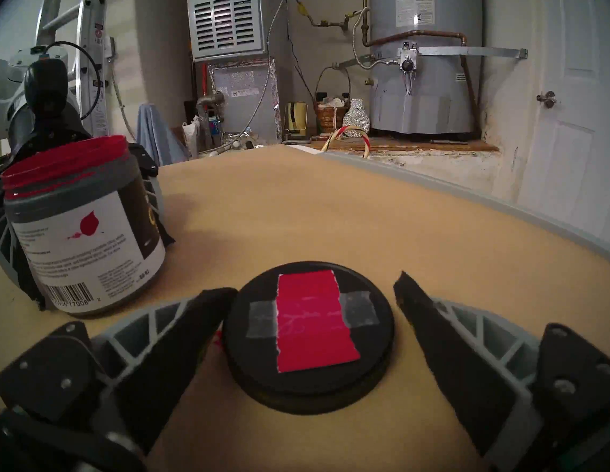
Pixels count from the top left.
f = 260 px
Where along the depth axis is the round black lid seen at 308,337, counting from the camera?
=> 3.7 inches
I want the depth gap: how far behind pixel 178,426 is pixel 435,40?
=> 37.6 inches
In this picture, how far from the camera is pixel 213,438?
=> 3.0 inches
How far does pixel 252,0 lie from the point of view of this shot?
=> 37.6 inches
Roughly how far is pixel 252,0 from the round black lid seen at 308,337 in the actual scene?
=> 54.6 inches
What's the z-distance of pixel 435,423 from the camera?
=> 3.0 inches
